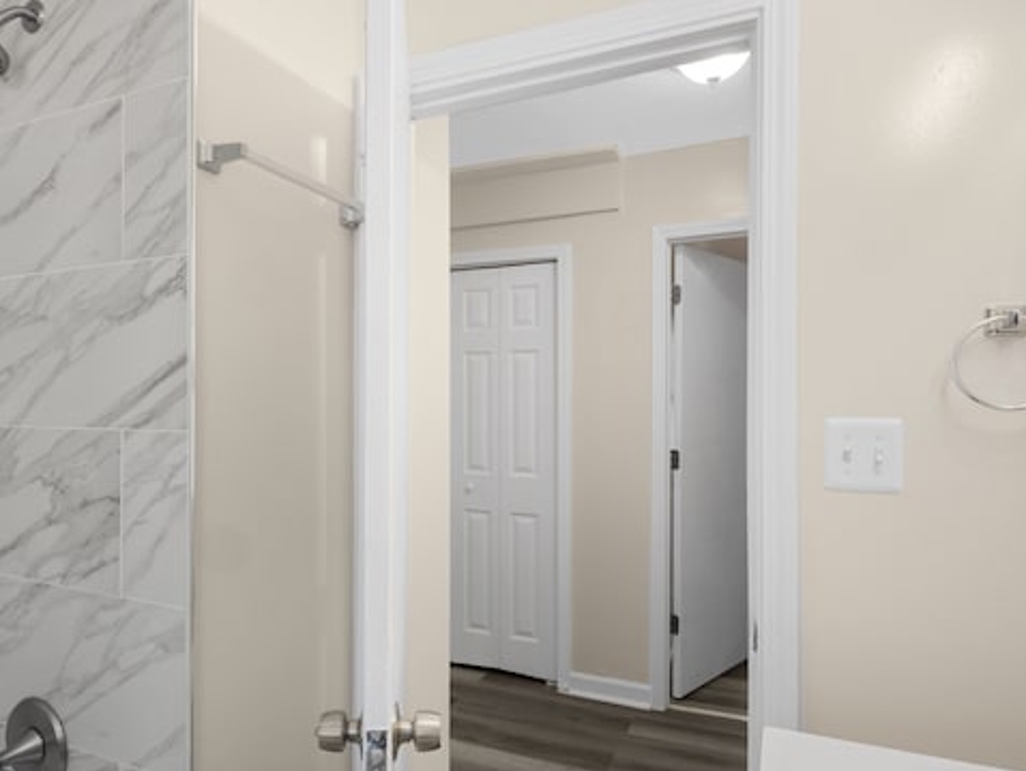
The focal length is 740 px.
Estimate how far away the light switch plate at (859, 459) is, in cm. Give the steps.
Endpoints: (824, 455), (904, 455)
Physical span ≈ 11.2 cm
Span in pixels = 904 - 824 = 80 px
Distance from the camera = focal length * physical span / span in pixels = 740 * 11.2 / 80 = 103.6 cm
